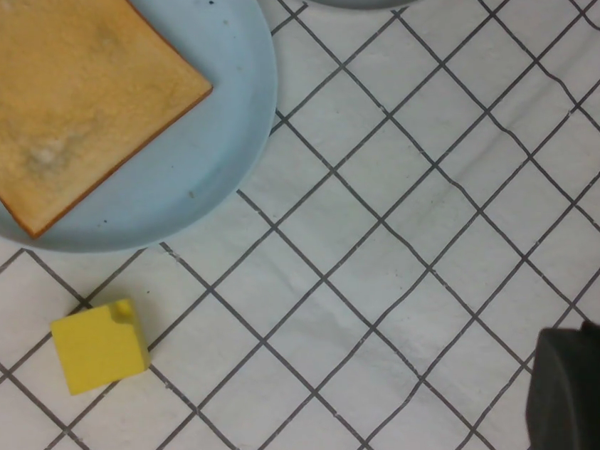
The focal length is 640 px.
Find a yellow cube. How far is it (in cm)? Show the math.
Pixel: (98, 345)
Endpoints: (89, 309), (112, 382)
Size in pixels = √((112 − 89)² + (382 − 309)²) = 77 px
Physical size ≈ 3.5 cm
Distance = focal length × physical size / size in pixels = 640 × 3.5 / 77 = 29.1 cm
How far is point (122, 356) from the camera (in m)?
0.30
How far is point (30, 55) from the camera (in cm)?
30.7
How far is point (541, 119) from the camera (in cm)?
39.9
